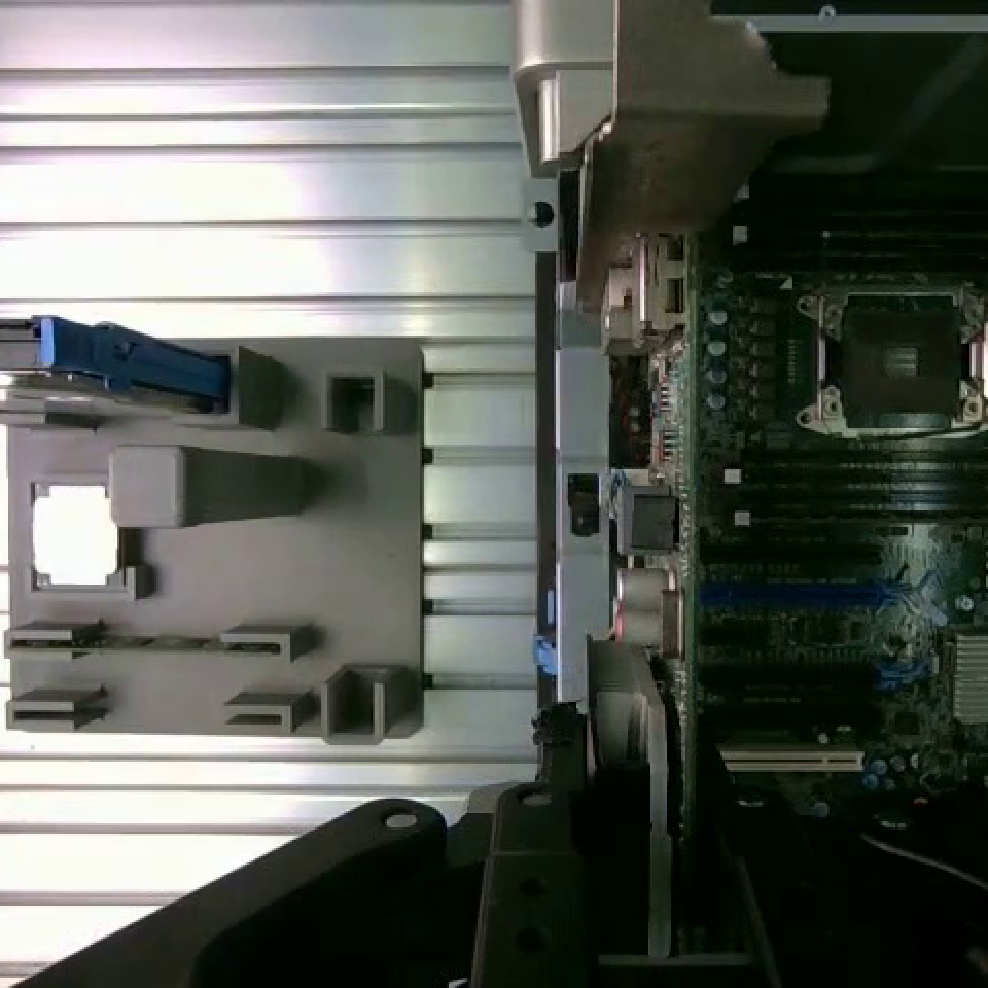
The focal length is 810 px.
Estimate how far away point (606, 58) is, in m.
0.252
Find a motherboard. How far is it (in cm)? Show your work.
Location: (916, 406)
Opposite edges: (913, 200), (928, 793)
Size in the image = sqrt((928 - 913)^2 + (793 - 200)^2) = 593 px
Physical size ≈ 29.7 cm
Depth = focal length * physical size / size in the image = 810 * 29.7 / 593 = 40.6 cm
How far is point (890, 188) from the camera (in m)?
0.397
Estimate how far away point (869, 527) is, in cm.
40.4
